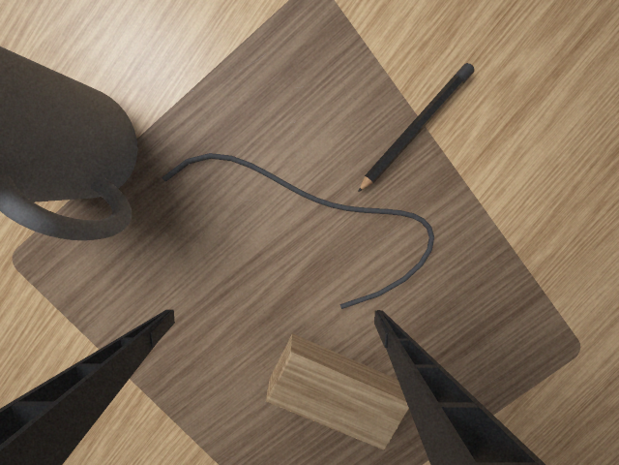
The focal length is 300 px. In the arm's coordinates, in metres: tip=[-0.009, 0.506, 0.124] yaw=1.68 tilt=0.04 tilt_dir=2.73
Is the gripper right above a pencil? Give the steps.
Pencil: at (418, 125)
Where the gripper would land: (284, 272)
Error right in the picture ≈ 0.091 m
Error up in the picture ≈ 0.104 m
Picture right, in the arm's axes = (cos(yaw), sin(yaw)) = (cos(1.68), sin(1.68)) = (-0.109, 0.994)
Picture up, in the arm's axes = (-sin(yaw), cos(yaw)) = (-0.994, -0.109)
Move = error right * picture right + error up * picture up = 0.091 * (-0.109, 0.994) + 0.104 * (-0.994, -0.109) = (-0.113, 0.079) m
Target = tip + move = (-0.009, 0.506) + (-0.113, 0.079) = (-0.122, 0.585) m
Length of the move = sqrt((-0.113)^2 + 0.079^2) = 0.138 m
Lined up (within 0.02 m)? 0.138 >= 0.02, so no
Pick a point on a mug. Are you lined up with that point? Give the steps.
Mug: at (61, 149)
Where the gripper would land: (284, 272)
Error right in the picture ≈ -0.101 m
Error up in the picture ≈ 0.080 m
Picture right, in the arm's axes = (cos(yaw), sin(yaw)) = (cos(1.68), sin(1.68)) = (-0.109, 0.994)
Picture up, in the arm's axes = (-sin(yaw), cos(yaw)) = (-0.994, -0.109)
Move = error right * picture right + error up * picture up = -0.101 * (-0.109, 0.994) + 0.080 * (-0.994, -0.109) = (-0.069, -0.109) m
Target = tip + move = (-0.009, 0.506) + (-0.069, -0.109) = (-0.078, 0.397) m
Length of the move = sqrt((-0.069)^2 + (-0.109)^2) = 0.129 m
Lined up (within 0.02 m)? 0.129 >= 0.02, so no
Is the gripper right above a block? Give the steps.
Block: at (337, 392)
Where the gripper would land: (284, 272)
Error right in the picture ≈ 0.039 m
Error up in the picture ≈ -0.078 m
Picture right, in the arm's axes = (cos(yaw), sin(yaw)) = (cos(1.68), sin(1.68)) = (-0.109, 0.994)
Picture up, in the arm's axes = (-sin(yaw), cos(yaw)) = (-0.994, -0.109)
Move = error right * picture right + error up * picture up = 0.039 * (-0.109, 0.994) + (-0.078) * (-0.994, -0.109) = (0.073, 0.047) m
Target = tip + move = (-0.009, 0.506) + (0.073, 0.047) = (0.064, 0.553) m
Length of the move = sqrt(0.073^2 + 0.047^2) = 0.087 m
Lined up (within 0.02 m)? 0.087 >= 0.02, so no
